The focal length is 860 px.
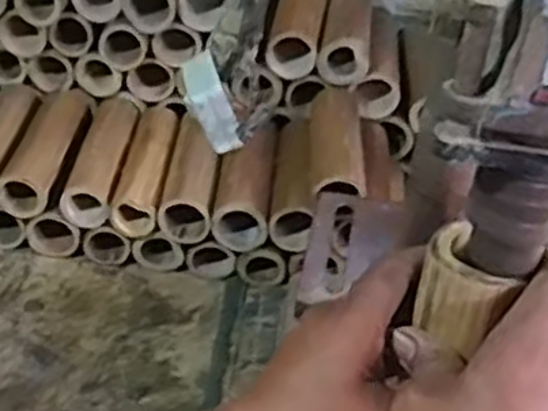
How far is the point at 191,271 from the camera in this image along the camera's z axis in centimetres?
88.6

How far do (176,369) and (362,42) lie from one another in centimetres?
38.5

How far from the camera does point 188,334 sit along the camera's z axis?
2.682 ft

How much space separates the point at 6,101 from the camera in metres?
0.941

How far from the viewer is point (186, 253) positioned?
87.0 centimetres

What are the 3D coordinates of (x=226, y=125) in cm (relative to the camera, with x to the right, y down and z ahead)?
(-3.1, -4.7, 51.6)

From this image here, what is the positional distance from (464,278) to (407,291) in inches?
1.63

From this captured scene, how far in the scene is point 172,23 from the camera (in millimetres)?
901

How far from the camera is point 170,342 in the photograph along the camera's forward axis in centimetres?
80.7

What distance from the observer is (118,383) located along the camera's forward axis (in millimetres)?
760

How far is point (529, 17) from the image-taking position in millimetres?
321

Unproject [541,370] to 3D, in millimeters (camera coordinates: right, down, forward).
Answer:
(108, 69, 368)

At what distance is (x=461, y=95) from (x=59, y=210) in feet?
1.917

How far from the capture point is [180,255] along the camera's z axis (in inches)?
34.27

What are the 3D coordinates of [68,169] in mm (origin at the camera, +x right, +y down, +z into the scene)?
(-213, -37, 865)

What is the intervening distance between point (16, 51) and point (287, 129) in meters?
0.315
